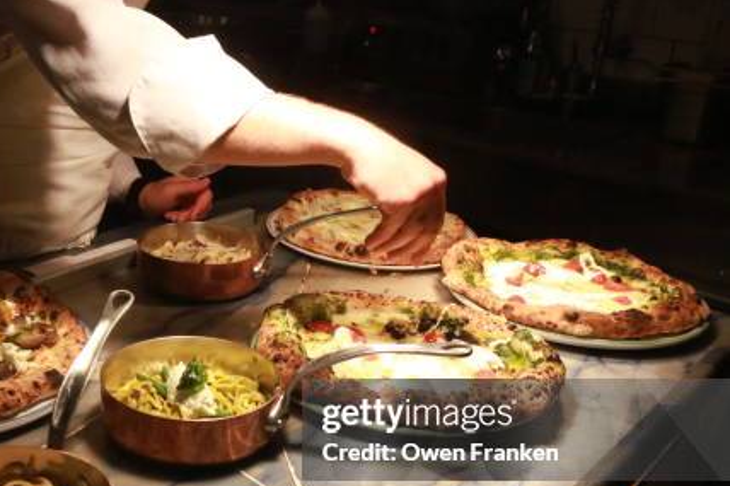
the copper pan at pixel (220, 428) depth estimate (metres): 1.033
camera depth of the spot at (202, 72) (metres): 1.108
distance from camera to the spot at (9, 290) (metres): 1.293
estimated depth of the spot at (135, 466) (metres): 1.073
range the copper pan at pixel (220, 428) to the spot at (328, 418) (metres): 0.132
